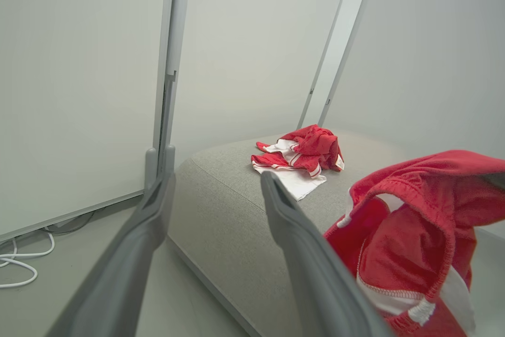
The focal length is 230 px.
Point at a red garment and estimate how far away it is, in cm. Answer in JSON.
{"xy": [314, 144], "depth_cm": 46.7}
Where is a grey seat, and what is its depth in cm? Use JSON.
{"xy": [219, 232], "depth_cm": 45.9}
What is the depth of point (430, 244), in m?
0.183
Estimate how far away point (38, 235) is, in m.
0.659
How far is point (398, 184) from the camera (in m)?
0.185
